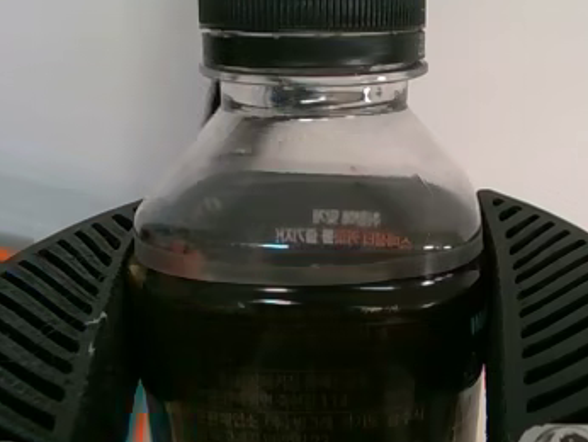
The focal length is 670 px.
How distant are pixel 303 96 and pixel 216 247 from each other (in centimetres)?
2.7

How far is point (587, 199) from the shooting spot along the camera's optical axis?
527mm

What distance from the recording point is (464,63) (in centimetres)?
45.0

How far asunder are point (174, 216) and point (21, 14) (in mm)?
420

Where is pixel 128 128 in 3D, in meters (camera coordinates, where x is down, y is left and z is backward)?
(-0.072, 0.126, -0.525)

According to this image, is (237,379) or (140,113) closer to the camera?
(237,379)

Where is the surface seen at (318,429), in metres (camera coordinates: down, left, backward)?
(0.031, -0.004, -0.098)

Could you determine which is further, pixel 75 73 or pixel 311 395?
pixel 75 73

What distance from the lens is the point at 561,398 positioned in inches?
3.16

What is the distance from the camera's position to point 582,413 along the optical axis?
0.077m

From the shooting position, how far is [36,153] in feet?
1.817

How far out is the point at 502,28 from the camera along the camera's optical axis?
0.426 m

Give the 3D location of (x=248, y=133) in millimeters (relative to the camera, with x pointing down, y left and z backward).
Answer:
(-14, 7, -106)

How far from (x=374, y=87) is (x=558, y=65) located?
0.386 meters

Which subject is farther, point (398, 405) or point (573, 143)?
point (573, 143)

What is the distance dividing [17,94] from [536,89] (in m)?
0.381

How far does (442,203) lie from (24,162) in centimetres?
52.1

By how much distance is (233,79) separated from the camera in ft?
0.343

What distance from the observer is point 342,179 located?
100 mm

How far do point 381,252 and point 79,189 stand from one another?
52.1 cm

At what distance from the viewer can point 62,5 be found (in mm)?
456
